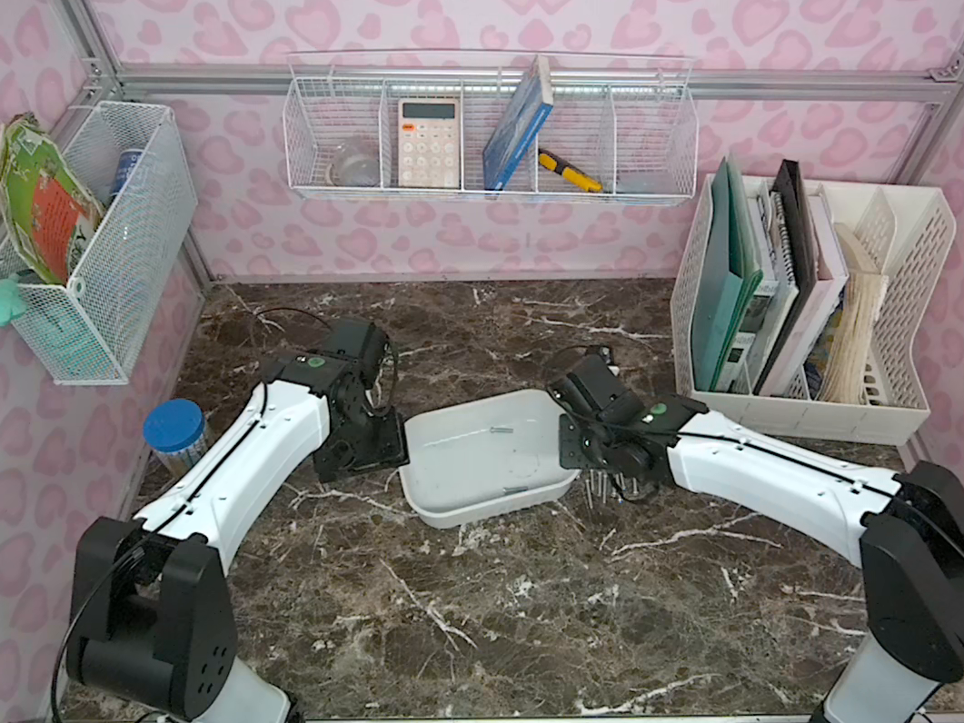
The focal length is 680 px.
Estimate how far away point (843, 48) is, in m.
0.959
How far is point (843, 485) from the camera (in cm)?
50.6
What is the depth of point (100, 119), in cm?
89.9
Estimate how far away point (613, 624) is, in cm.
84.9
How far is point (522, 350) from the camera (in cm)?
112.7
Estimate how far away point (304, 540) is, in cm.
92.0
